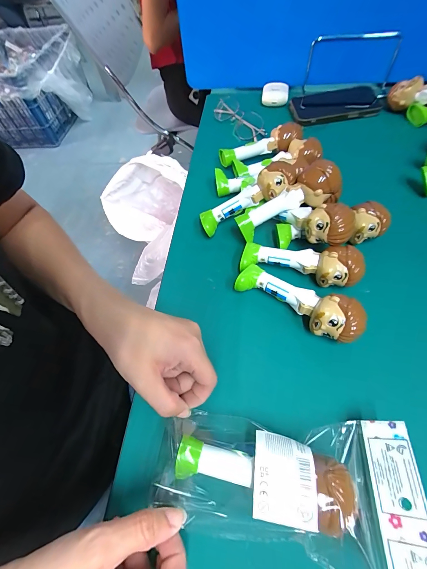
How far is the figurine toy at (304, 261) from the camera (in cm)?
28.4
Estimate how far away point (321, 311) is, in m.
0.24
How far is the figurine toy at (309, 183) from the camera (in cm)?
30.3
